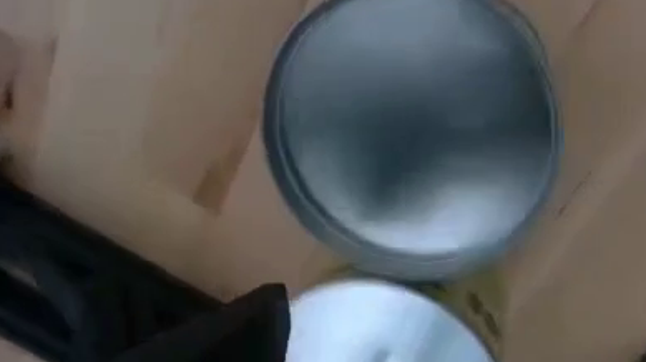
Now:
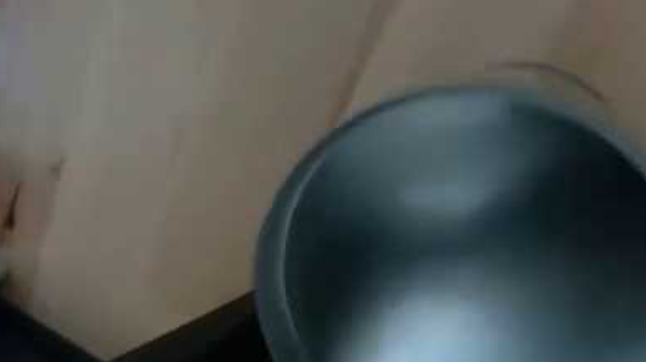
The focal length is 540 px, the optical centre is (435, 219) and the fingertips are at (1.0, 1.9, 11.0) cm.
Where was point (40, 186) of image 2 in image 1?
[36, 67]
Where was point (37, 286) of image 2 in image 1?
[35, 168]
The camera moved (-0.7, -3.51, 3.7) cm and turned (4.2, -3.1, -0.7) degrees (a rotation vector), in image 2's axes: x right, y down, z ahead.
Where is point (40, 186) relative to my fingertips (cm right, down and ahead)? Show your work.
In image 1: (36, 67)
Lens distortion: small
With the camera's turn undone = (36, 67) rotated by (-4.2, 3.1, 0.7) degrees = (87, 109)
Parallax in y = 109 − 186 = -77 px
Pixels from centre = 109 − 219 = -110 px
Depth = (focal length × move down − pixels from centre × move ahead) ÷ parallax = (540 × (-3.51) − (-110) × 3.7) ÷ (-77) = (-1895.4 − (-407)) ÷ (-77) = -1488.4 ÷ (-77) = 19.3 cm
Right of the camera ≈ -14.3 cm
Down from the camera ≈ -1.2 cm
From the fingertips = (right, down, depth) − fingertips = (-14.3, -1.2, 19.3) − (1.0, 1.9, 11.0) = (-15.3, -3.1, 8.3) cm
Between the fingers? no
